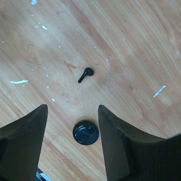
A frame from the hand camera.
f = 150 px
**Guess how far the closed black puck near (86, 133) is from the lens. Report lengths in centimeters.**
26.5 centimeters

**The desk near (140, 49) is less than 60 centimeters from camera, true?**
yep

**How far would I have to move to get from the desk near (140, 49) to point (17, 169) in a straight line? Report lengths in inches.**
9.0 inches

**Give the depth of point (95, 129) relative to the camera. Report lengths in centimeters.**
26.5 centimeters

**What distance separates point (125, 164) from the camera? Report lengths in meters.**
0.068 meters

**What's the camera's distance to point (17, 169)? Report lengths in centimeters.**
7.5 centimeters

